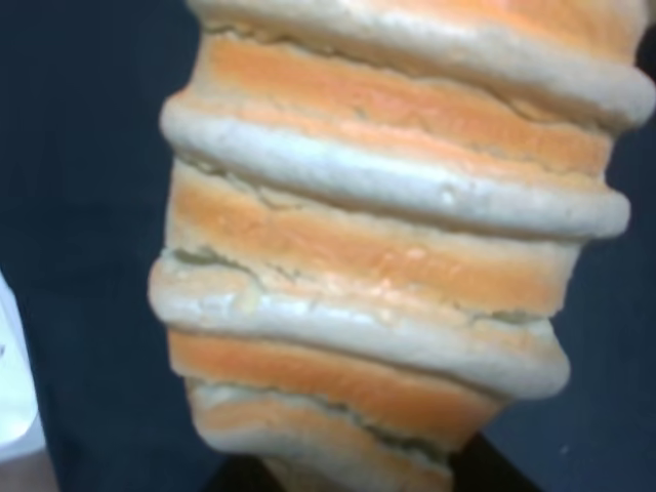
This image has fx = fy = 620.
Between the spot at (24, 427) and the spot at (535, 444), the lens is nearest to the spot at (535, 444).
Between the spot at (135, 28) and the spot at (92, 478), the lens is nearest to the spot at (135, 28).
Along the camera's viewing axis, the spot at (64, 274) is 318mm out.
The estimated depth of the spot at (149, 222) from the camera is 315mm.
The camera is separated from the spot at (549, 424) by 357mm.
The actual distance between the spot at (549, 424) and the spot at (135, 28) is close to 302mm.
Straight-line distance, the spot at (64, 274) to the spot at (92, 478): 116mm.
